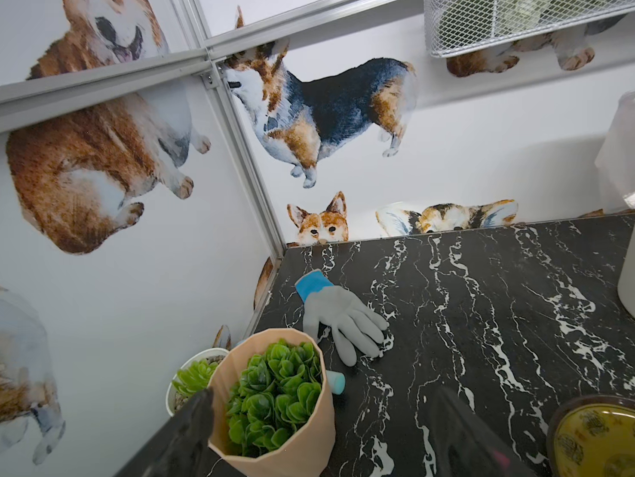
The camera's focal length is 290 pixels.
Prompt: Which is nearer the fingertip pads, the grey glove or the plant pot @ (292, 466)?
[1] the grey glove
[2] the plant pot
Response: [2] the plant pot

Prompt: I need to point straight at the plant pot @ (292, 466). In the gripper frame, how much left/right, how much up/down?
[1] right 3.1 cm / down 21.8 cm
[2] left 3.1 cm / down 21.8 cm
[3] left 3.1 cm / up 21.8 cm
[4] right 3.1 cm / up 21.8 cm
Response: [2] left 3.1 cm / down 21.8 cm

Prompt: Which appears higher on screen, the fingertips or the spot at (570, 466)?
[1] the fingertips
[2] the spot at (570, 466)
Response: [1] the fingertips

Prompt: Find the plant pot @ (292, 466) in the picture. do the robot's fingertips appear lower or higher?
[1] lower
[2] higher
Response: [2] higher

